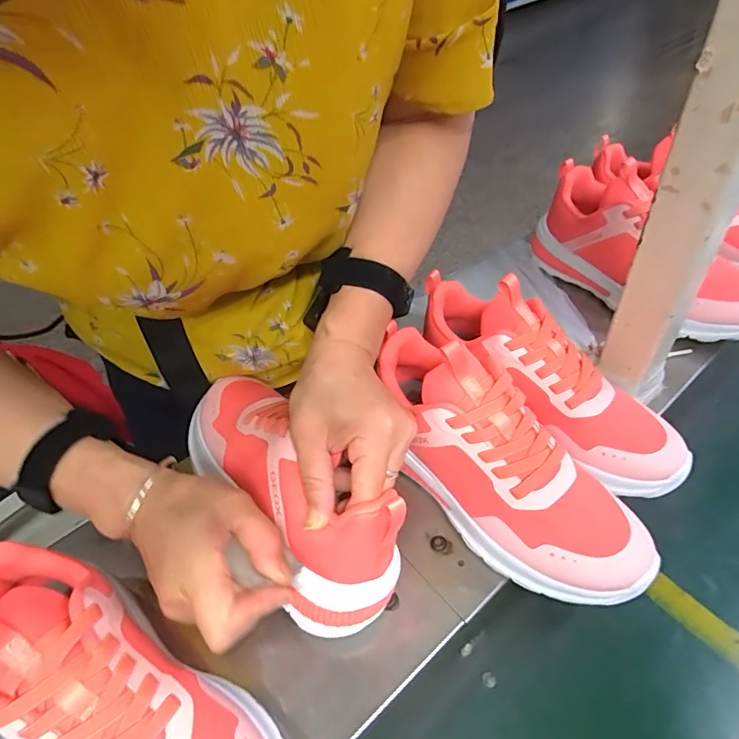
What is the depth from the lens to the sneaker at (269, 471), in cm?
33.7
